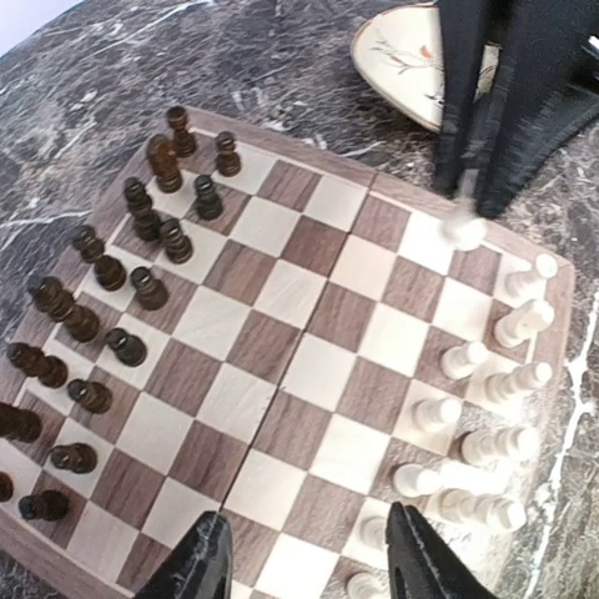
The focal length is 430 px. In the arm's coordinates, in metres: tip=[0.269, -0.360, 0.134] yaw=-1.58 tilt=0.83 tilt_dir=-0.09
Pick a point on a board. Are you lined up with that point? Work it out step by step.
Board: pixel (320, 300)
Spot straight below the gripper: (291, 504)
Error right in the image: about 0.015 m
Error up in the image: about 0.099 m
Image right, in the arm's axes = (cos(yaw), sin(yaw)) = (cos(-1.58), sin(-1.58)) = (-0.009, -1.000)
Image up, in the arm's axes = (-sin(yaw), cos(yaw)) = (1.000, -0.009)
Move = error right * image right + error up * image up = 0.015 * (-0.009, -1.000) + 0.099 * (1.000, -0.009) = (0.099, -0.016) m
New position = tip + move = (0.269, -0.360) + (0.099, -0.016) = (0.368, -0.376) m
Distance to move = sqrt(0.099^2 + (-0.016)^2) = 0.100 m
Lined up (within 0.02 m)? 0.100 >= 0.02, so no
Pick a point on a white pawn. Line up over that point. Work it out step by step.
White pawn: pixel (530, 318)
Spot straight below the gripper: (291, 504)
Error right in the image: about 0.113 m
Error up in the image: about 0.077 m
Image right, in the arm's axes = (cos(yaw), sin(yaw)) = (cos(-1.58), sin(-1.58)) = (-0.009, -1.000)
Image up, in the arm's axes = (-sin(yaw), cos(yaw)) = (1.000, -0.009)
Move = error right * image right + error up * image up = 0.113 * (-0.009, -1.000) + 0.077 * (1.000, -0.009) = (0.076, -0.114) m
New position = tip + move = (0.269, -0.360) + (0.076, -0.114) = (0.345, -0.474) m
Distance to move = sqrt(0.076^2 + (-0.114)^2) = 0.137 m
Already lined up (within 0.02 m)? 0.137 >= 0.02, so no
